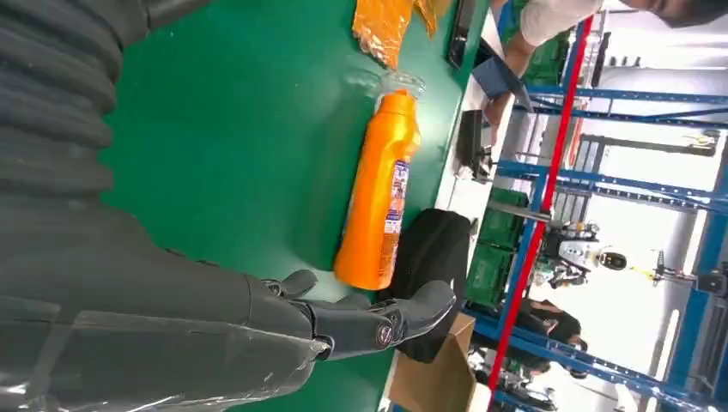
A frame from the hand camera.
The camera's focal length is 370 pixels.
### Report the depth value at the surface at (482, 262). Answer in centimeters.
260

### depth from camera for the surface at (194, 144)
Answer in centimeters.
31

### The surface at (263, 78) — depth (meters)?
0.36

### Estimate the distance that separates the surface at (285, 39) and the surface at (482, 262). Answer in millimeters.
2477

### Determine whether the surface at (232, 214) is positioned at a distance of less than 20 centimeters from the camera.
no

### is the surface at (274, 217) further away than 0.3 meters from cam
yes

